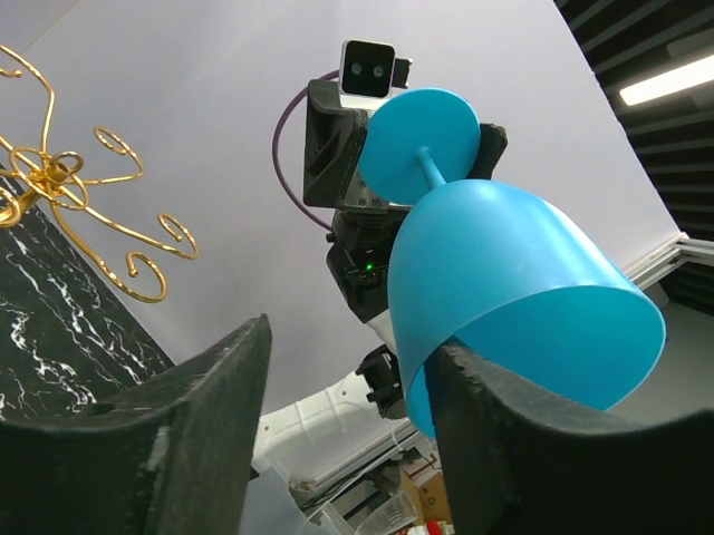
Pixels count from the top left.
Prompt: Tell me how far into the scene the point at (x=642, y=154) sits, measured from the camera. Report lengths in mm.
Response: 2871 millimeters.

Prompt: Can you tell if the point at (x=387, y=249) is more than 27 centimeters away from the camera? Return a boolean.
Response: True

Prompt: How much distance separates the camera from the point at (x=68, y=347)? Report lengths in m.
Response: 0.652 meters.

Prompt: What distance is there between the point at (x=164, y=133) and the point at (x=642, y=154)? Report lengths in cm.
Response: 312.0 centimeters.

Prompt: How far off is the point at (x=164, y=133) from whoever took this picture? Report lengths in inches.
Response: 32.3 inches.

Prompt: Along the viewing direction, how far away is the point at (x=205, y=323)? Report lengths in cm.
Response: 88.5 centimeters.

